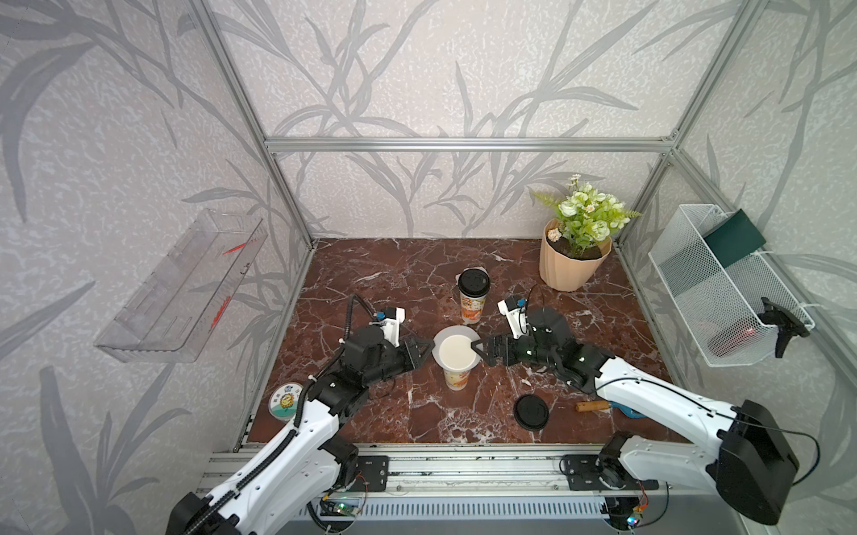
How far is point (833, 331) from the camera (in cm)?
57.1
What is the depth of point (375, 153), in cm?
100.9
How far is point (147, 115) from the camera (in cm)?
61.6
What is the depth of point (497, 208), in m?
1.18
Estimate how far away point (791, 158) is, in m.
0.66
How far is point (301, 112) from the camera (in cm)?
90.8
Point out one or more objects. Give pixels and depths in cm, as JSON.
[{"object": "left black cup lid", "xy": [472, 282], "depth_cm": 88.1}, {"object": "near printed paper cup", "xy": [472, 307], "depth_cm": 92.0}, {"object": "pink ribbed flower pot", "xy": [561, 269], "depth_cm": 98.1}, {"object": "dark green card", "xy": [730, 240], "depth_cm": 74.0}, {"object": "dark red item in basket", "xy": [739, 334], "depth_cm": 62.8}, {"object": "white wire mesh basket", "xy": [731, 299], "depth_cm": 64.5}]
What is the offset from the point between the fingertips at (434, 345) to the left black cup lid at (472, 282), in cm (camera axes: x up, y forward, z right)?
14.1, 11.2, 9.5
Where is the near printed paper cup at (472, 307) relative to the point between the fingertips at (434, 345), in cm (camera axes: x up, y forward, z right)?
7.1, 15.1, 9.9
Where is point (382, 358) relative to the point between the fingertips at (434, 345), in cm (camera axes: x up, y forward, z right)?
-0.1, -10.6, -10.1
